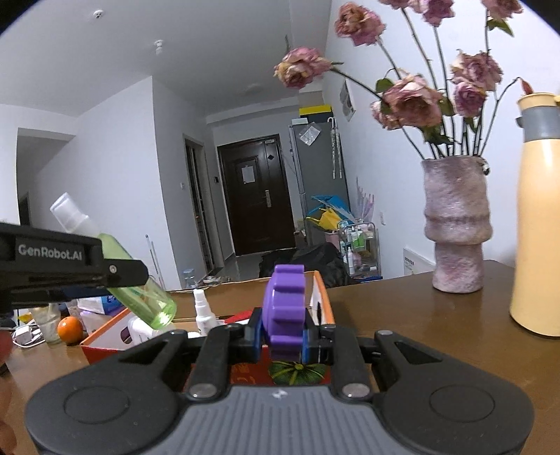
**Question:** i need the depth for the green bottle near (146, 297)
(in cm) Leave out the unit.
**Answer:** 17.6

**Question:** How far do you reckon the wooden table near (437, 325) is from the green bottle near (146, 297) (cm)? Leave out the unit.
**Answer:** 35.9

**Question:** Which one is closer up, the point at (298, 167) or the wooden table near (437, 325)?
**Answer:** wooden table near (437, 325)

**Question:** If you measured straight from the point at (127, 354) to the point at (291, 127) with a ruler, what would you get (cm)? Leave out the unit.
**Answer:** 303.9

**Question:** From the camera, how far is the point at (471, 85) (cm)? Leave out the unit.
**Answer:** 22.5

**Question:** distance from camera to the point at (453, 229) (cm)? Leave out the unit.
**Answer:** 35.8

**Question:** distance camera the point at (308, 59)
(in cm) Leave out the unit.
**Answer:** 26.0

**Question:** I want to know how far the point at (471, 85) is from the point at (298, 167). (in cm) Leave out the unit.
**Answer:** 270.0

